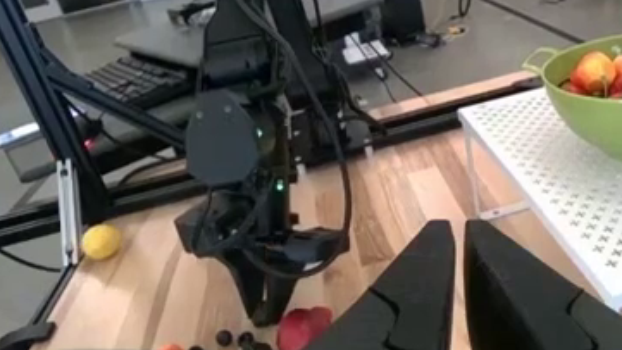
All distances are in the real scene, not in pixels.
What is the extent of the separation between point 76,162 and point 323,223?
38.4 centimetres

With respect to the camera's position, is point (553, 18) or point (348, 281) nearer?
point (348, 281)

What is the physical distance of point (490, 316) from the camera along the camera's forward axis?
0.082 meters

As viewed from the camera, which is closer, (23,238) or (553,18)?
(23,238)

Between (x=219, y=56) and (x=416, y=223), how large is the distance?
302mm

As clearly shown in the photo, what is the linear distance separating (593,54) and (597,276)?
0.646ft

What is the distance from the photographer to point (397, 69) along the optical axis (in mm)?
3519

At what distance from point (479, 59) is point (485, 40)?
40.8 centimetres

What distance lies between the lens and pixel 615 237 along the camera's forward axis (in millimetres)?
333

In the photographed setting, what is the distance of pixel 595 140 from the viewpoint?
1.232ft

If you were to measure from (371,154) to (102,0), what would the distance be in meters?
4.479

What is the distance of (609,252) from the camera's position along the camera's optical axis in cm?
32.3

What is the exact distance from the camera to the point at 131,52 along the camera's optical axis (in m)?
1.453

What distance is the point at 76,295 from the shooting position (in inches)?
28.91

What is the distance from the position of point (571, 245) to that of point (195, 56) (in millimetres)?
934

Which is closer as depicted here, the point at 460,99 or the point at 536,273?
the point at 536,273

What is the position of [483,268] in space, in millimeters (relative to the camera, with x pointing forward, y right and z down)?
(85, 27, 15)

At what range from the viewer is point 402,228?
2.179ft

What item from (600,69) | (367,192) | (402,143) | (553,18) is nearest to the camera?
(600,69)

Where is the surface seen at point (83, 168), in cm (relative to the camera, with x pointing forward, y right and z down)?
(87.7, -32.1, -1.1)

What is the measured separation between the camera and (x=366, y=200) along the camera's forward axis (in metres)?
0.746

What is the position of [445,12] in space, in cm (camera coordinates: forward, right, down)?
(433.6, 107.7, -129.5)

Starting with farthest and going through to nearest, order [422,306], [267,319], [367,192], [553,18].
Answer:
[553,18]
[367,192]
[267,319]
[422,306]
